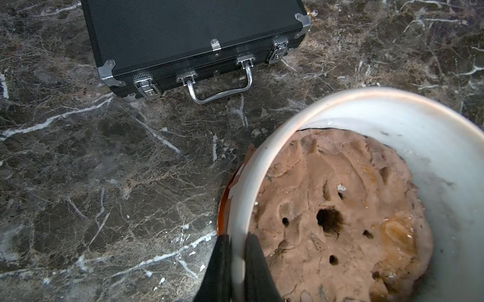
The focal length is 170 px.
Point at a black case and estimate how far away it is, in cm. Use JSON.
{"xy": [193, 28], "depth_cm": 22.7}
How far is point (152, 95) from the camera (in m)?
0.25
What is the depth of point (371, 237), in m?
0.14
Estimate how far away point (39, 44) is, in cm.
26.4
